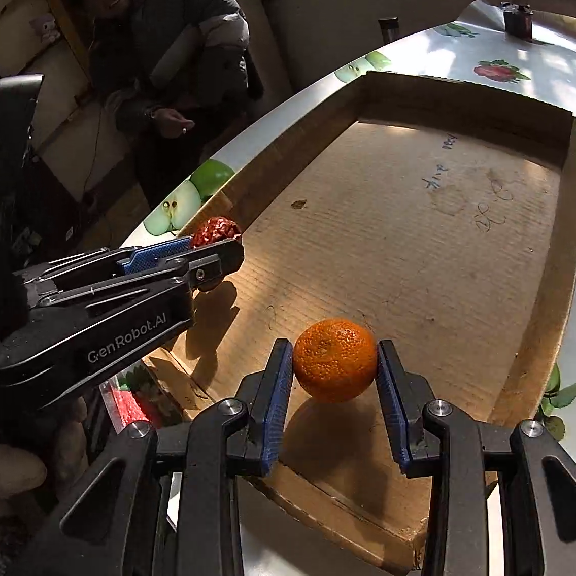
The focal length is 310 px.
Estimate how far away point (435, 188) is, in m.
0.19
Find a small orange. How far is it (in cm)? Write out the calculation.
Pixel: (336, 352)
Opposite edges: (292, 360), (376, 360)
Span in the image = 376 − 292 = 84 px
True span ≈ 3.0 cm
Depth = focal length × true span ÷ span in the image = 310 × 3.0 ÷ 84 = 11.1 cm
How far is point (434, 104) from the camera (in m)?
0.23
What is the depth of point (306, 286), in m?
0.17
